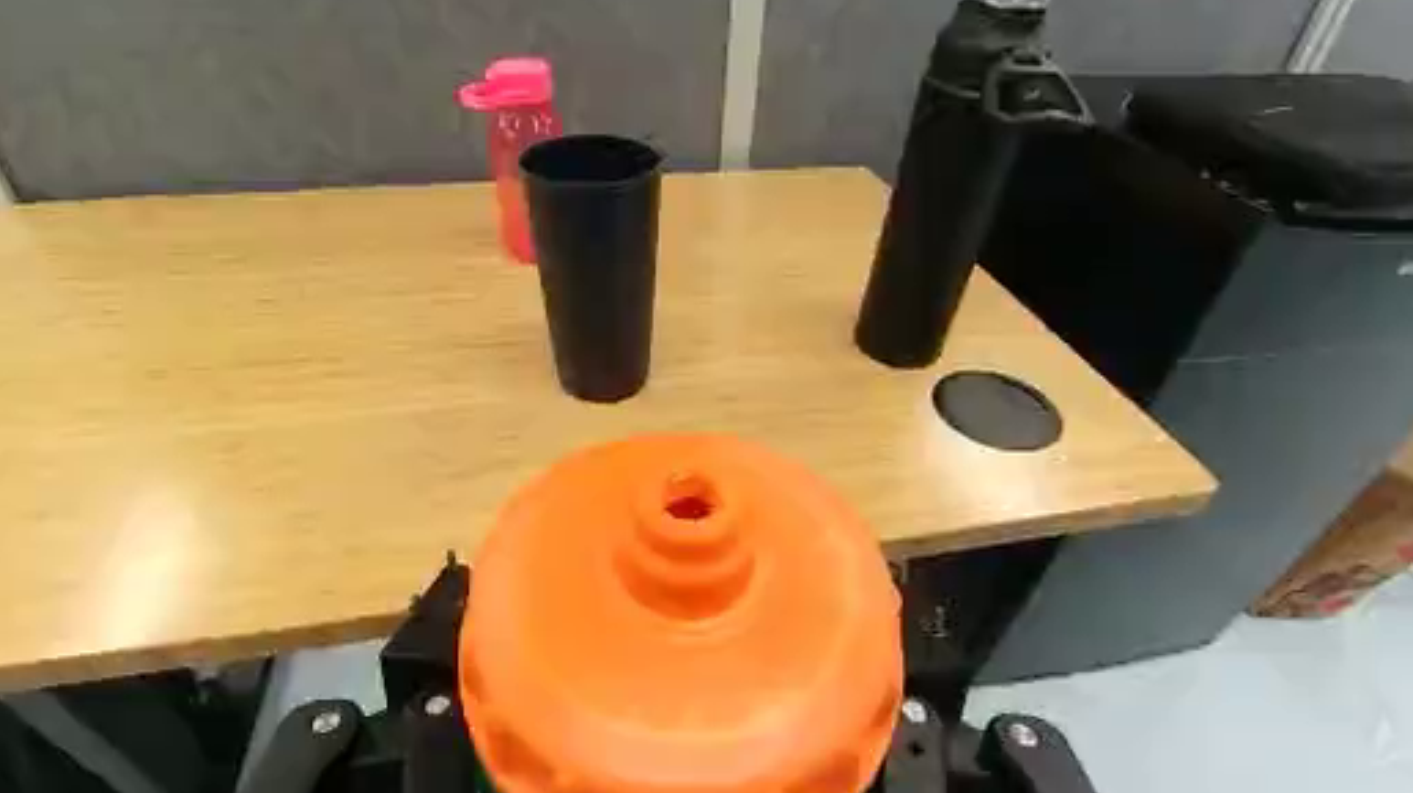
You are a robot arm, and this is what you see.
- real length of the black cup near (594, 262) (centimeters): 17.7
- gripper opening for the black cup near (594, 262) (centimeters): 7.7
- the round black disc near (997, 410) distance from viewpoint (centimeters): 49.5
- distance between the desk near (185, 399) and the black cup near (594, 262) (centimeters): 32.7
